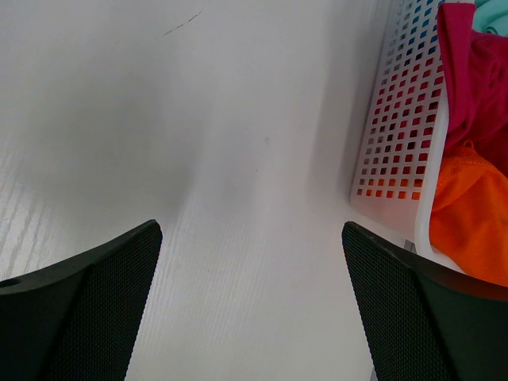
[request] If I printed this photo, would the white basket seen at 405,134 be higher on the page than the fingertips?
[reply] yes
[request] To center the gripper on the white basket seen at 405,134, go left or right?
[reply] right
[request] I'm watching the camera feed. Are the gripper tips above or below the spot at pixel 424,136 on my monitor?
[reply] below
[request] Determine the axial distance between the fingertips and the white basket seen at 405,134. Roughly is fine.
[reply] 12 centimetres
